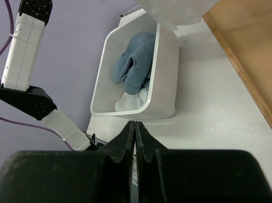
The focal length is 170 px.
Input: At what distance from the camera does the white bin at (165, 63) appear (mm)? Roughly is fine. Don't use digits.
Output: Four hundred eighty-three millimetres
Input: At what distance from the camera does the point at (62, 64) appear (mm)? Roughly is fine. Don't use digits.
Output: Eight hundred thirty-two millimetres
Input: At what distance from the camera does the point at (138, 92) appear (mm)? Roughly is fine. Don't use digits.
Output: Five hundred sixty-five millimetres
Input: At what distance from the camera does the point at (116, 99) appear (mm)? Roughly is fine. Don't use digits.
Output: Six hundred sixty-five millimetres
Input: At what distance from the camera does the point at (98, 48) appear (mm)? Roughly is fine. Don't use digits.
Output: Nine hundred seventy-one millimetres
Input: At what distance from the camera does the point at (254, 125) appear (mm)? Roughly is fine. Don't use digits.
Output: Three hundred eighty-five millimetres
